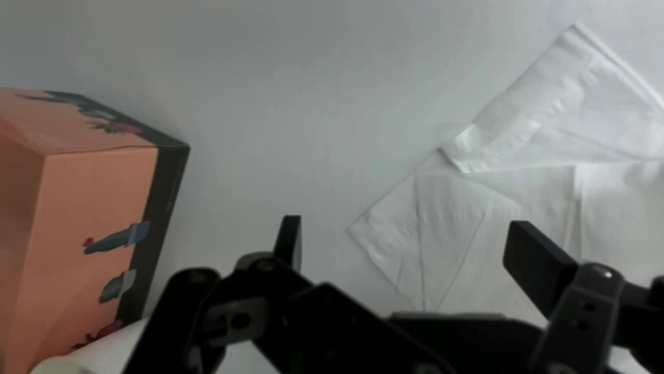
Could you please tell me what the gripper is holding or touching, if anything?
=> The gripper doesn't appear to be holding anything between its open jaws.
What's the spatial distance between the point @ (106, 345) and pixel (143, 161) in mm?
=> About 127 millimeters
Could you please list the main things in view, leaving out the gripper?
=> Orange and black box, white cloth, white cylindrical object
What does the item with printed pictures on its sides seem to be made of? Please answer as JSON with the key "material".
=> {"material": "cardboard"}
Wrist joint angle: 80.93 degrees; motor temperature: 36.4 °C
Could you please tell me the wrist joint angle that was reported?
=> 80.93 degrees
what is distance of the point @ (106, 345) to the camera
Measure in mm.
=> About 259 millimeters
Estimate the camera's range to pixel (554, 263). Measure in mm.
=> About 127 millimeters
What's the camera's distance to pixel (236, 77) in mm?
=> About 295 millimeters
